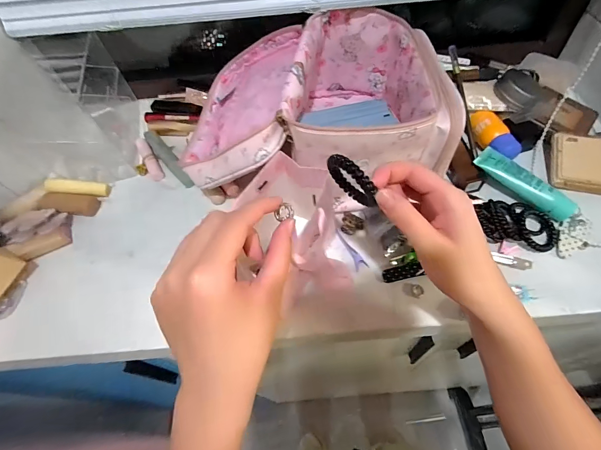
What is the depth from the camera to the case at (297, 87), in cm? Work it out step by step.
Opposite edges: (184, 151), (465, 126)
True size across the line of sight ≈ 37.4 cm
Size in pixels = √((465 − 184)² + (151 − 126)²) = 282 px
Focal length ≈ 320 px
Depth = focal length × true size ÷ size in pixels = 320 × 37.4 ÷ 282 = 42.4 cm
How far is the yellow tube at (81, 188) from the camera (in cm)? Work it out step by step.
Opposite edges: (43, 184), (111, 191)
True size across the line of sight ≈ 9.1 cm
Size in pixels = √((111 − 43)² + (191 − 184)²) = 68 px
Depth = focal length × true size ÷ size in pixels = 320 × 9.1 ÷ 68 = 42.8 cm
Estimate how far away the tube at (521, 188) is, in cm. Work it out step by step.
Opposite edges: (479, 154), (574, 216)
True size across the line of sight ≈ 14.0 cm
Size in pixels = √((574 − 479)² + (216 − 154)²) = 113 px
Depth = focal length × true size ÷ size in pixels = 320 × 14.0 ÷ 113 = 39.6 cm
